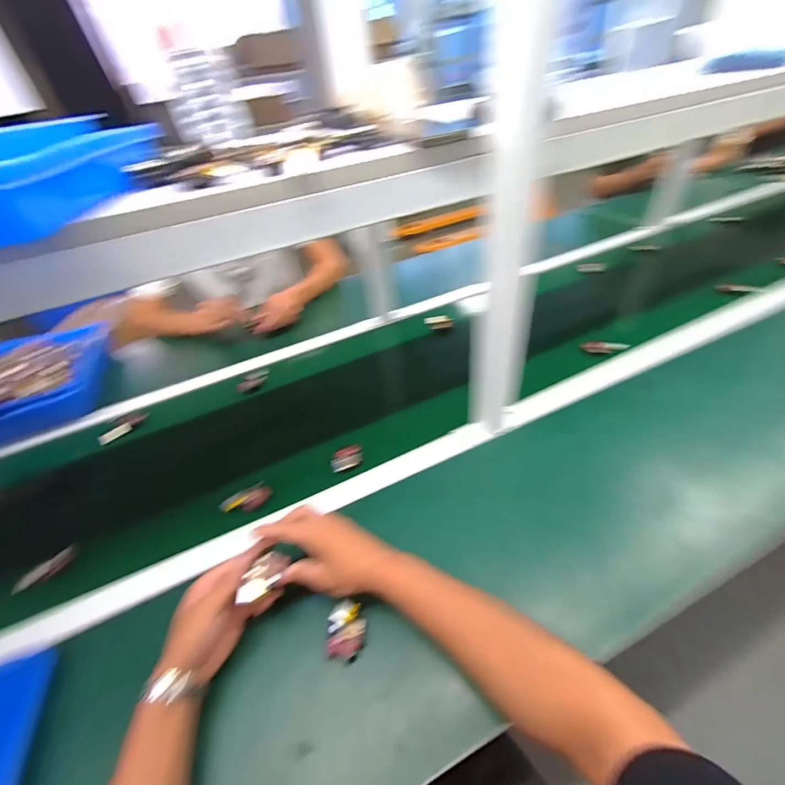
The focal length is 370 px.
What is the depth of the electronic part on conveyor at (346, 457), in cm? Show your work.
Edge pixels: (330, 465), (363, 453)
Real size ≈ 5.7 cm
Apparent size = √((363 − 330)² + (465 − 453)²) = 35 px
Depth = focal length × real size ÷ apparent size = 370 × 5.7 ÷ 35 = 60.3 cm
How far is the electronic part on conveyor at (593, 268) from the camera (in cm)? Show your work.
Edge pixels: (575, 268), (607, 268)
Real size ≈ 8.6 cm
Apparent size = 607 − 575 = 32 px
Depth = focal length × real size ÷ apparent size = 370 × 8.6 ÷ 32 = 99.4 cm
